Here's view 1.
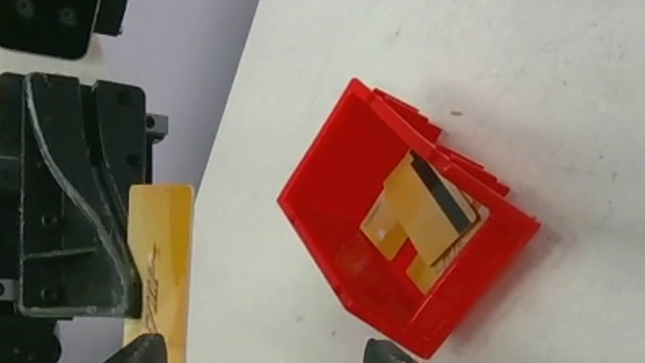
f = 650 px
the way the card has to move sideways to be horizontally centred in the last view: right.
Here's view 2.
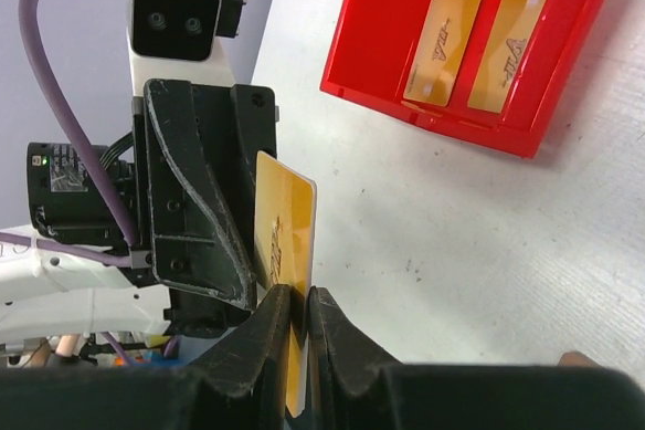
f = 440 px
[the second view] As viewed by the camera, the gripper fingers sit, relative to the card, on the left.
